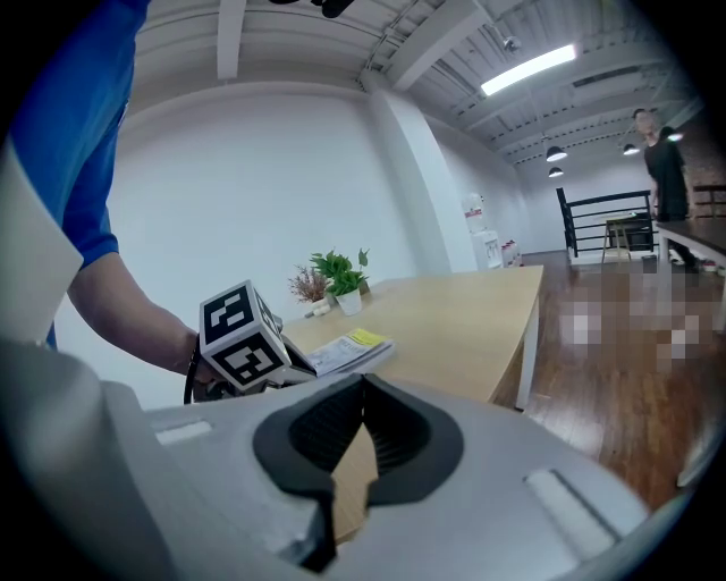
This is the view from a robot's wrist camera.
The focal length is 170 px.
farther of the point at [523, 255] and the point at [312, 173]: The point at [523, 255]
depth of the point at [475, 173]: 2.34 m
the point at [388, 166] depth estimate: 1.38 m
